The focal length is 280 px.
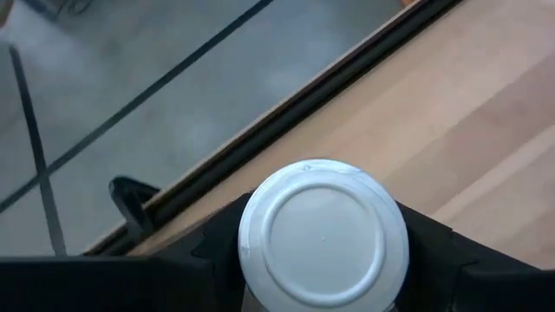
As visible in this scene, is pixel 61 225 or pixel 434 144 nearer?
pixel 434 144

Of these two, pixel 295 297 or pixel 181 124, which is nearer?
pixel 295 297

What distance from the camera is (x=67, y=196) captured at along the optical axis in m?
1.540

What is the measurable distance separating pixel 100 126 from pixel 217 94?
2.566 ft

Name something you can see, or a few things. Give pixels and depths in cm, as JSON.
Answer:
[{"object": "white-capped jar", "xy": [323, 236], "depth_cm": 7.3}, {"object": "black frame rail", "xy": [286, 121], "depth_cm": 28.8}]

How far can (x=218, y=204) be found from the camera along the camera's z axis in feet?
0.955

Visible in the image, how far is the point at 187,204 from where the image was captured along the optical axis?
29.1 cm

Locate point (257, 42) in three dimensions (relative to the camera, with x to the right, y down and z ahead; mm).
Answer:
(-127, -646, 1545)

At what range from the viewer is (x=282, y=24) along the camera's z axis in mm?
1539

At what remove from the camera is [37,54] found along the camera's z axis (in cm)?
219.5

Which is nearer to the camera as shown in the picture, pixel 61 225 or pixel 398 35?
pixel 398 35

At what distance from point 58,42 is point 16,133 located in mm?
795

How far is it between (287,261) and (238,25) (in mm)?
1788

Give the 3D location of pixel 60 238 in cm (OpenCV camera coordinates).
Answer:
(-114.2, 41.5, 144.2)

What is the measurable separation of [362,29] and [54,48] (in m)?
2.310

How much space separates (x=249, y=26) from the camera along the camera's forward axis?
5.283 feet

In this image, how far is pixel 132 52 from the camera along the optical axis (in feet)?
6.045

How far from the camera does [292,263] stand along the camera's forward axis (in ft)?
0.235
